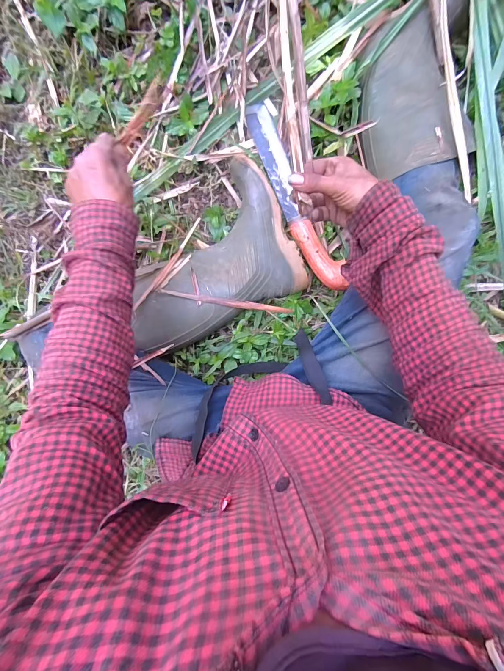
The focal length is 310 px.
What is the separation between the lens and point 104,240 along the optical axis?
343mm

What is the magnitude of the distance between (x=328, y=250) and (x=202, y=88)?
392mm

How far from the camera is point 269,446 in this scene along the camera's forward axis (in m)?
0.280

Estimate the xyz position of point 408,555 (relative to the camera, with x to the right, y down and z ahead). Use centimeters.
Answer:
(7.8, 10.9, 15.3)

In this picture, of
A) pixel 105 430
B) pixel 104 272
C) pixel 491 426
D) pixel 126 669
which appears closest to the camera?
pixel 126 669

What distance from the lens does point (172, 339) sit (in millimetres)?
514

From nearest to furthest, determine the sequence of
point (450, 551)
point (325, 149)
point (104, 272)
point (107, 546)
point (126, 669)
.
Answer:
point (126, 669), point (450, 551), point (107, 546), point (104, 272), point (325, 149)

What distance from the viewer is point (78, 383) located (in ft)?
0.988

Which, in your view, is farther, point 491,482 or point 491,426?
point 491,426

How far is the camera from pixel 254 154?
0.586m

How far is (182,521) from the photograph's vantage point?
0.196 meters

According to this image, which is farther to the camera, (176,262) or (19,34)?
(19,34)

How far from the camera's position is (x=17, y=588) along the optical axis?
0.158 metres

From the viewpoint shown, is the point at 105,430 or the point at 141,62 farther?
the point at 141,62

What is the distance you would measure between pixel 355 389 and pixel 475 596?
31.1 centimetres

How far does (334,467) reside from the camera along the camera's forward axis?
0.235 m

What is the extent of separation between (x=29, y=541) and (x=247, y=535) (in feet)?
0.433

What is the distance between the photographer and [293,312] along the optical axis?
55.3cm

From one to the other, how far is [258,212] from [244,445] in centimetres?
38.3

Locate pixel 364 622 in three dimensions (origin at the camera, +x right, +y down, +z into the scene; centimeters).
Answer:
(4.4, 11.4, 12.2)

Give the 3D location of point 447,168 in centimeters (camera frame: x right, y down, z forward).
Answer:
(28.4, -24.4, 44.7)

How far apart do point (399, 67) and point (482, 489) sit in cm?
64.3

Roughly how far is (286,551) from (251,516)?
0.033 meters
